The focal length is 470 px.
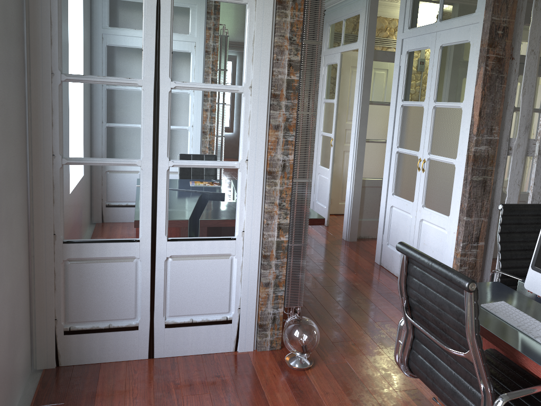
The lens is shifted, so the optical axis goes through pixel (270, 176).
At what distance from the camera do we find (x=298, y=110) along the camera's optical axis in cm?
278

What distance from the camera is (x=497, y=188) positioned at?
10.2 feet

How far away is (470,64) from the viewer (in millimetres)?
3420

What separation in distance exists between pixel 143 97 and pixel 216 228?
85 cm

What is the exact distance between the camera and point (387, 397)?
252 cm

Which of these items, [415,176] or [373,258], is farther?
[373,258]

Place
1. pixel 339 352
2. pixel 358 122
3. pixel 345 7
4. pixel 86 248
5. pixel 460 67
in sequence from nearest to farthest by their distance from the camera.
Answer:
pixel 86 248 → pixel 339 352 → pixel 460 67 → pixel 358 122 → pixel 345 7

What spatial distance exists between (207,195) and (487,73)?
6.16 ft

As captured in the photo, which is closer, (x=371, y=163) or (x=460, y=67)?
(x=460, y=67)

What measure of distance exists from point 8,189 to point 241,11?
1.48 metres

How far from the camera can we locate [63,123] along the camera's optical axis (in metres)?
2.44

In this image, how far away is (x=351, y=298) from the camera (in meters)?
3.80

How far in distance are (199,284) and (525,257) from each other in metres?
1.94

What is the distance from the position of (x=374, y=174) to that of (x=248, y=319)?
307cm

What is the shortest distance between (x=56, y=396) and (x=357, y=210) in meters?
3.73

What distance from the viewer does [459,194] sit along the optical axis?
3500 mm

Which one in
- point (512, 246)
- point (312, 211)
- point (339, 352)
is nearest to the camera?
point (512, 246)

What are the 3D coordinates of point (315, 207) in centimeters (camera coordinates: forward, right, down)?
(641, 62, 42)

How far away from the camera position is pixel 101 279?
8.60 feet

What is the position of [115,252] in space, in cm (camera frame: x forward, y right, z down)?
(260, -86, 42)

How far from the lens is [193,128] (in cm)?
261

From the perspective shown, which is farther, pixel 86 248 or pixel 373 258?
pixel 373 258

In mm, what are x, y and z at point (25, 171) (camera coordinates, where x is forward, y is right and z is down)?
(2378, -1248, -27)
